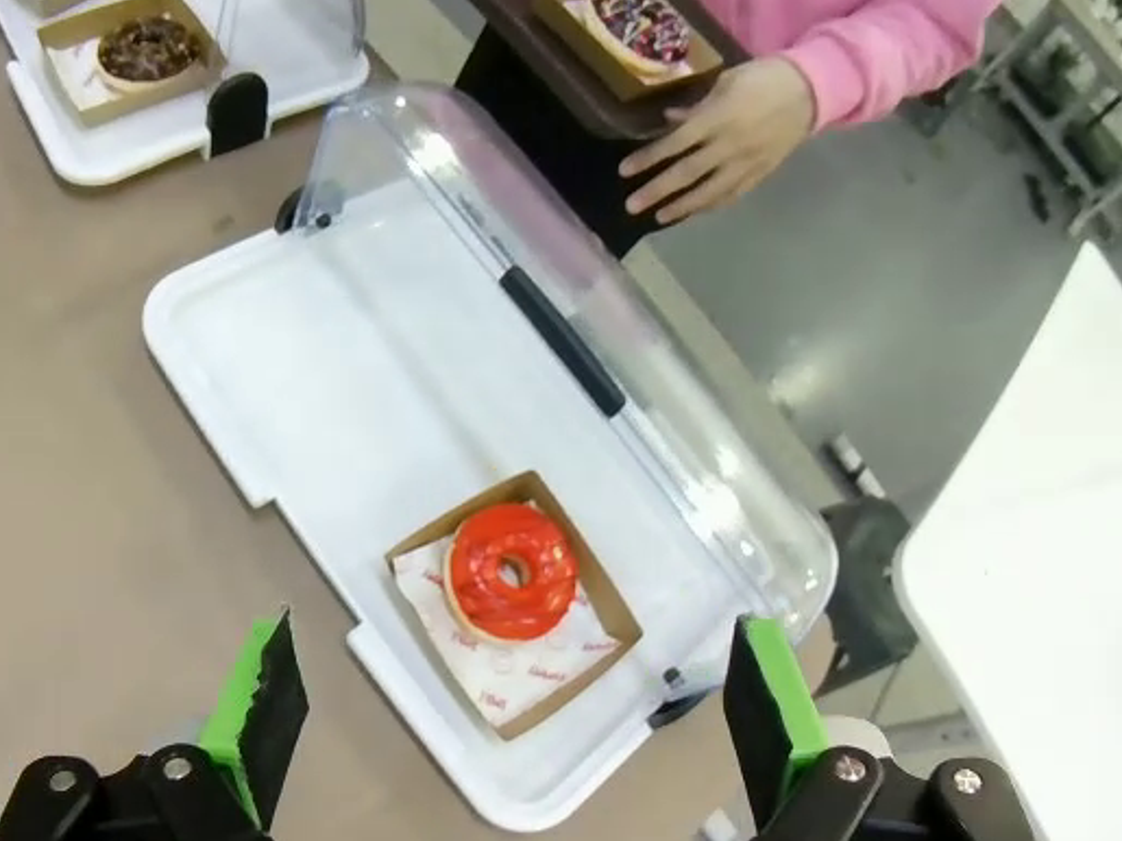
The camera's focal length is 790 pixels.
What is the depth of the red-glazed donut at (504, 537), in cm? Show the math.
Actual size ≈ 9.1 cm
Opposite edges: (510, 504), (510, 639)
Size in pixels = 639 - 504 = 135 px
Distance = focal length × actual size / size in pixels = 790 × 9.1 / 135 = 53.3 cm
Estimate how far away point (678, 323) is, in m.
2.013
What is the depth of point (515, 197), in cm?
44.6
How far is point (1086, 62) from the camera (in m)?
3.839
